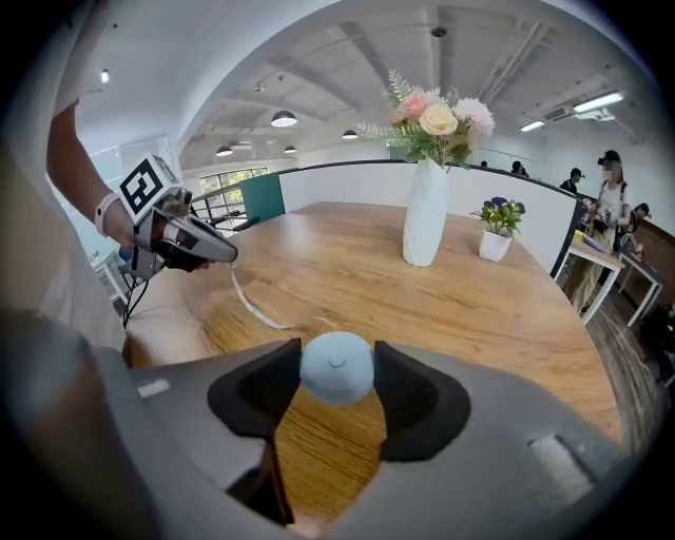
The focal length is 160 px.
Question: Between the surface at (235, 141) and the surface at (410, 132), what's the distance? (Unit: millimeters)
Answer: ~6758 mm

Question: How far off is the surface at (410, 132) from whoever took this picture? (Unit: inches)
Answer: ~6.3 in

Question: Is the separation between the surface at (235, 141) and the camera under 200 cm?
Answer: no

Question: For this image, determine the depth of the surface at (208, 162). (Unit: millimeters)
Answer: ~3962 mm

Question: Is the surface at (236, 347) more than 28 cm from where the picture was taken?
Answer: no

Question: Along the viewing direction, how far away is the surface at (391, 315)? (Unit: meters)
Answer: ~0.200 m

